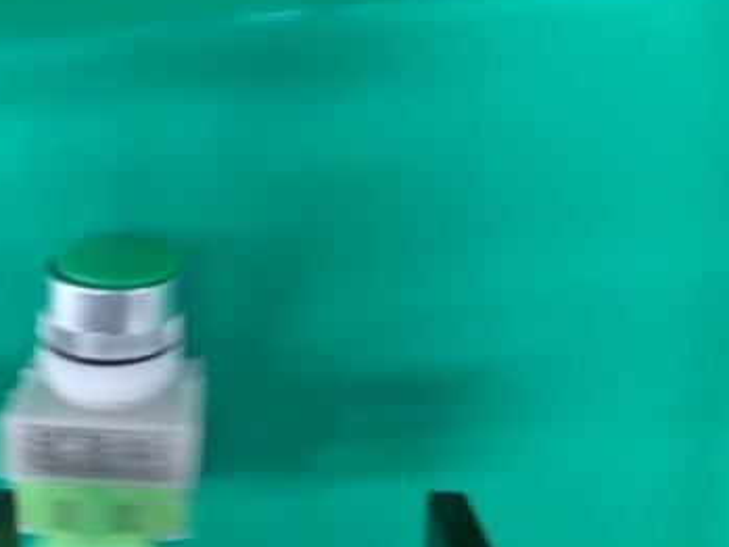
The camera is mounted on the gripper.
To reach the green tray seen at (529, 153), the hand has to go right.
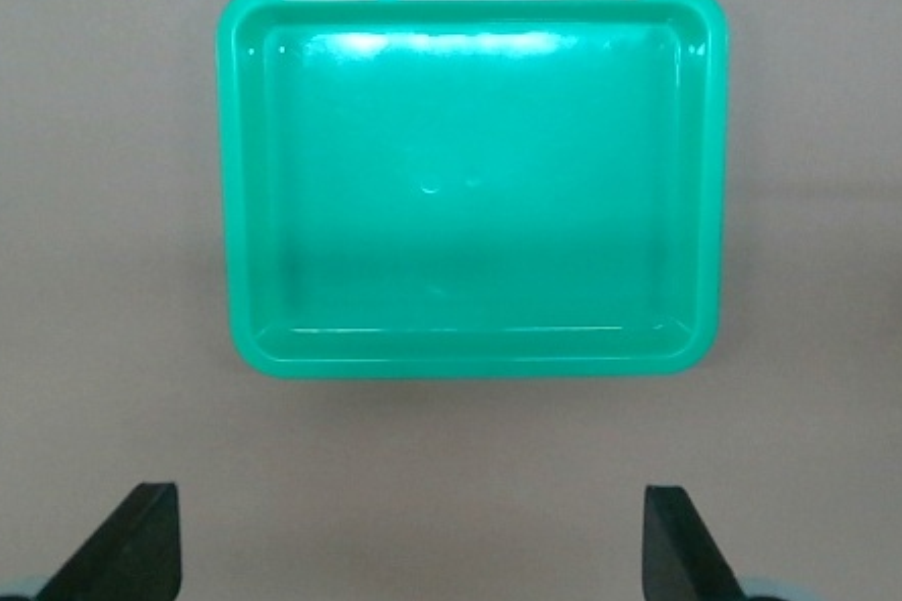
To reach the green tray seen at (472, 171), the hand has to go right.
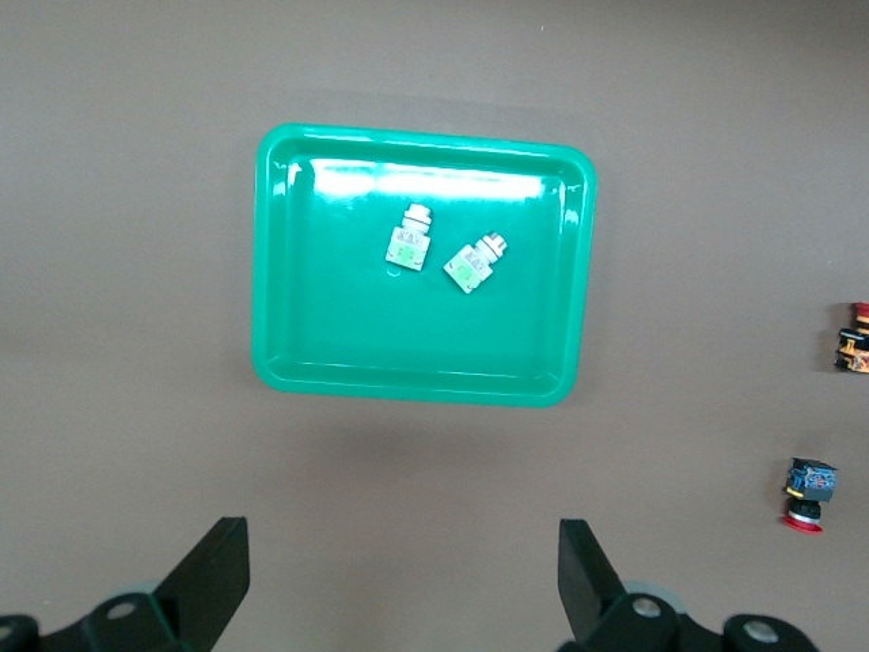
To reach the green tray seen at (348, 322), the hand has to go left.
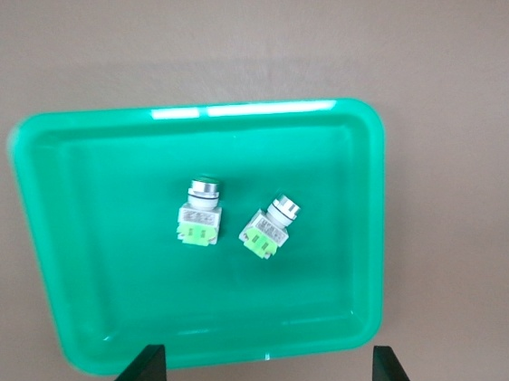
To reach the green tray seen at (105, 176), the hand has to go left.
